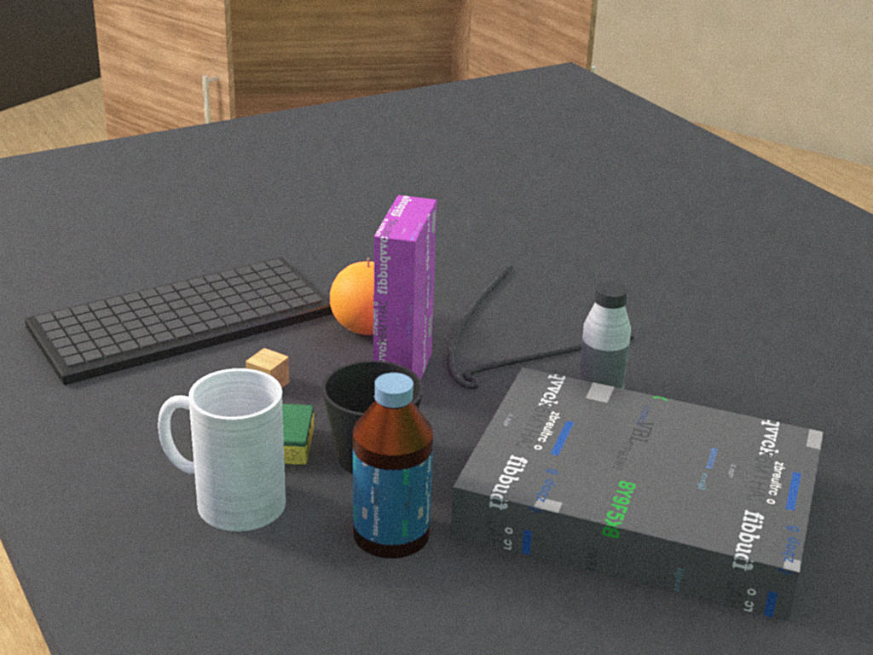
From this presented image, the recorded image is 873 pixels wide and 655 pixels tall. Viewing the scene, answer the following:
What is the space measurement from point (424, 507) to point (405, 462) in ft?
0.20

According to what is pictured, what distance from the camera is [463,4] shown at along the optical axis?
2.73 m

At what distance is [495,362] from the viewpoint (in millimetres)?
1309

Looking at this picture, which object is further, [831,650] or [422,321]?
[422,321]

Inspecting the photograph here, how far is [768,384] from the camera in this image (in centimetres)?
130.3

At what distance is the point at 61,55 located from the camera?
4.37 m

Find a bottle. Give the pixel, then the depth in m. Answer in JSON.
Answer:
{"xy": [606, 337], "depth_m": 1.189}

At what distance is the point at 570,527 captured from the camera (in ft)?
3.38

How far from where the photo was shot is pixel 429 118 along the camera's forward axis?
75.59 inches

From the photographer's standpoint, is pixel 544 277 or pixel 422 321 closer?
pixel 422 321

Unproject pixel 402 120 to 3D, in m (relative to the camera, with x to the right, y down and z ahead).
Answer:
(-0.051, -0.311, 1.910)

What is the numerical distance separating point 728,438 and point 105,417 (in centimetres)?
58.2

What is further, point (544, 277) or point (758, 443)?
point (544, 277)

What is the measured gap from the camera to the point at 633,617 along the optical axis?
1.00 m

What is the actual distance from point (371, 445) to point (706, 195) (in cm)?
86.1

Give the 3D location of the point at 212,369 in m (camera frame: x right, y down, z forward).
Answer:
(-0.228, 0.043, 1.293)

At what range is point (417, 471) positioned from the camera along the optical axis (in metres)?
1.01

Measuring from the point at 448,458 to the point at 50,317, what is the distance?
18.41 inches
